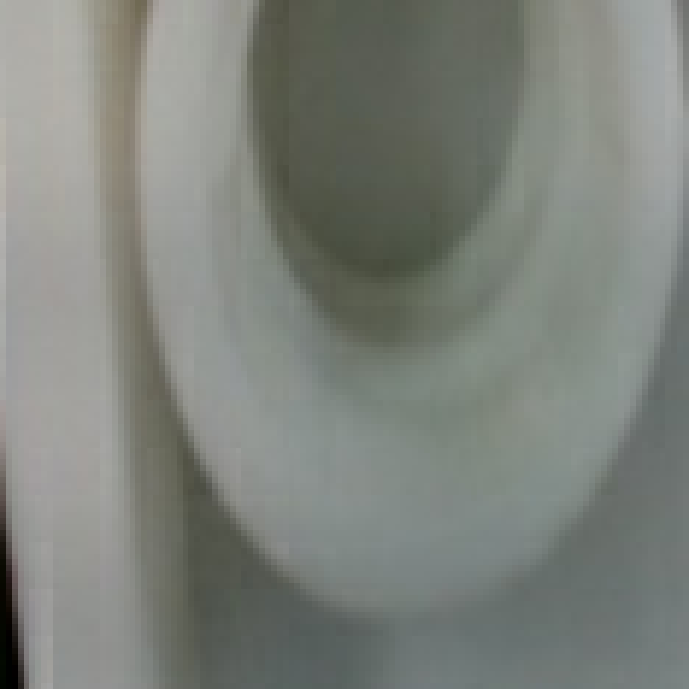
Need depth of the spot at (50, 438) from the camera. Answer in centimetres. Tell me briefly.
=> About 6.4 cm from the camera.
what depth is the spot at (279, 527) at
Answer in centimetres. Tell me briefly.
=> I'd say 6.3 cm.
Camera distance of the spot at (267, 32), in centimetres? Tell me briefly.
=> About 8.1 cm.
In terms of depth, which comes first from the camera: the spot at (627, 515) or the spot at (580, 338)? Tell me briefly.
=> It looks like the spot at (580, 338) is nearer.
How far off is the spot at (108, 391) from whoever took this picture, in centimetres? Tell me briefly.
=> 6.4 cm or so.
